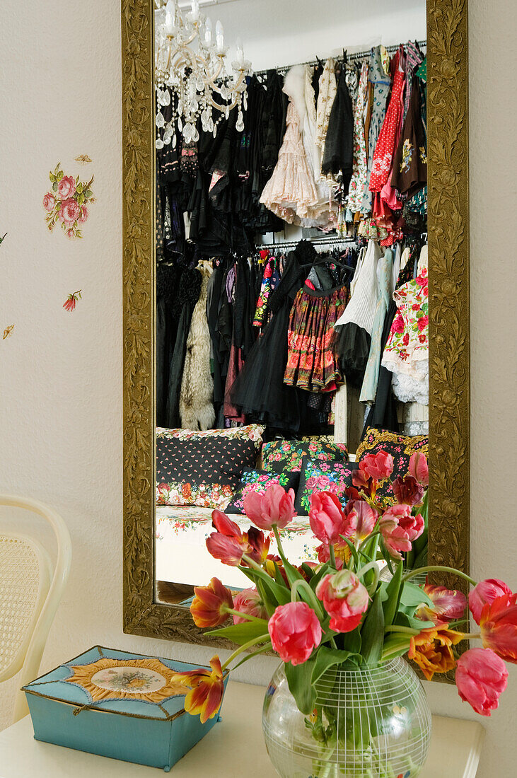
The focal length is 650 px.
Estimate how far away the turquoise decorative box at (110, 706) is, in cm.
102.7
